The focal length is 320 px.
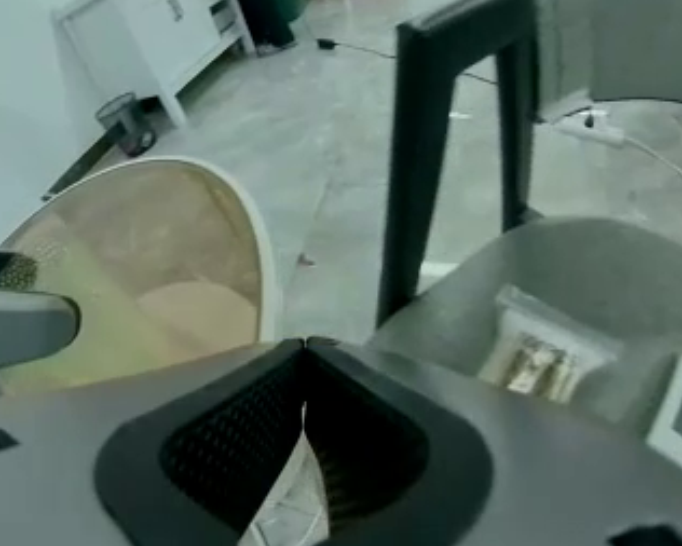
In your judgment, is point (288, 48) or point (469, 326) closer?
point (469, 326)

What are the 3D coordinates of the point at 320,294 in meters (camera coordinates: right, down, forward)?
(-0.048, 0.052, 0.797)

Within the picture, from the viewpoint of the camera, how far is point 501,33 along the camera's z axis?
14.1 cm

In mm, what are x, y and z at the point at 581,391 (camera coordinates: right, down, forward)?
(144, 79, 181)

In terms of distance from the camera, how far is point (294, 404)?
0.372 feet

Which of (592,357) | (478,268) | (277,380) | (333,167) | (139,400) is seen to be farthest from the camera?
(333,167)

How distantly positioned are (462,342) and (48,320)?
24.1 centimetres

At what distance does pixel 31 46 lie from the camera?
0.895m

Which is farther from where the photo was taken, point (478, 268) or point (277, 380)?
point (478, 268)

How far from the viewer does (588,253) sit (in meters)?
0.251

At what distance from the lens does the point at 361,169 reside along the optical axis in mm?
1001

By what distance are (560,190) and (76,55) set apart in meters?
2.211

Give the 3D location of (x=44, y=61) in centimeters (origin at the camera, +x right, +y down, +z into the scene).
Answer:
(-146.1, -93.5, 98.7)

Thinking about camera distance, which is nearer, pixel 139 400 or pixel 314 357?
pixel 139 400

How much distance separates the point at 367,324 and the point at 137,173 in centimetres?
54.9

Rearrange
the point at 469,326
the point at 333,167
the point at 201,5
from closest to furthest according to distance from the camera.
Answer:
1. the point at 469,326
2. the point at 333,167
3. the point at 201,5

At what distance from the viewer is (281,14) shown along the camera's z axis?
161.5 cm

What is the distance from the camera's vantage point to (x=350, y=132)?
44.16 inches

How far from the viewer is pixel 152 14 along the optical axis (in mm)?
1068

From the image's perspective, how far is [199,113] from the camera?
1504 mm

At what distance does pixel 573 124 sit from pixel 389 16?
1612 millimetres

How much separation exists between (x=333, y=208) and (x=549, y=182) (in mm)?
622

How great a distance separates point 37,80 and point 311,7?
2406 millimetres
